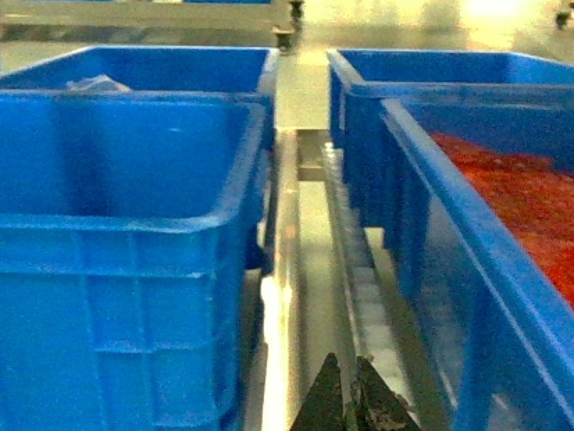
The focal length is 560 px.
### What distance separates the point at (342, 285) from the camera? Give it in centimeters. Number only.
60.4

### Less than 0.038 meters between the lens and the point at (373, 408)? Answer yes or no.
No

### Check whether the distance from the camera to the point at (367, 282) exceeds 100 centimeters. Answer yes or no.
No

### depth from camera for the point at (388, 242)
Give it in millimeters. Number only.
613

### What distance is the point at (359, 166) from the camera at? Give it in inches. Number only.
27.2

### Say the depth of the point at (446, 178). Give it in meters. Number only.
0.355

